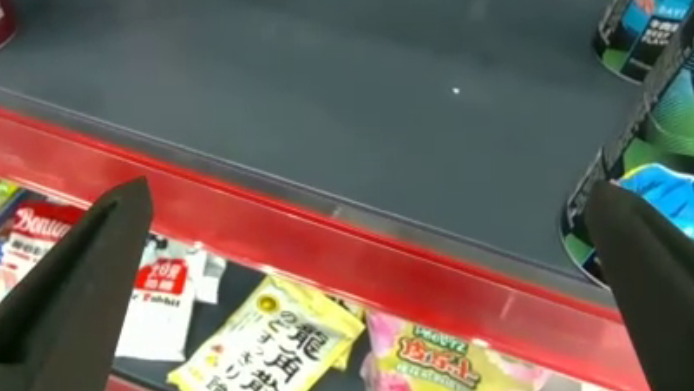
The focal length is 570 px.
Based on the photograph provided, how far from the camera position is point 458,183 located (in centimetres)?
28.3

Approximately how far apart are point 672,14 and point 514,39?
0.088 metres

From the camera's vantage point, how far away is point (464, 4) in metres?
0.398

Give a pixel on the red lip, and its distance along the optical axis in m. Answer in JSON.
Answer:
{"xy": [288, 218], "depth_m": 0.266}

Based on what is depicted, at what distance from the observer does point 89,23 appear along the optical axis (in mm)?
346

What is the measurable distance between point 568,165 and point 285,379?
44.0 cm

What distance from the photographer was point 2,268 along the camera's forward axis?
681mm

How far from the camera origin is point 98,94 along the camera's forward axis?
303 millimetres

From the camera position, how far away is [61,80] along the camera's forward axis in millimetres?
307

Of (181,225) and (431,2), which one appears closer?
(181,225)

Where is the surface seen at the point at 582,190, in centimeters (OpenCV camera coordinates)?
(10.1, -0.2, 25.0)

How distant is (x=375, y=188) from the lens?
27.6 centimetres

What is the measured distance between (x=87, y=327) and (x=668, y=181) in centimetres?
19.6

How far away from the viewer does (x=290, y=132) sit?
0.296 meters

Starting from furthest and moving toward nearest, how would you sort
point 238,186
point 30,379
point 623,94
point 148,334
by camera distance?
point 148,334 > point 623,94 > point 238,186 > point 30,379

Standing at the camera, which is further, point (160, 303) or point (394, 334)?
point (160, 303)

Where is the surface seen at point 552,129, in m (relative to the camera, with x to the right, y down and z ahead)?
(0.111, -0.036, 0.317)

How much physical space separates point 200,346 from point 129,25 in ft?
1.391
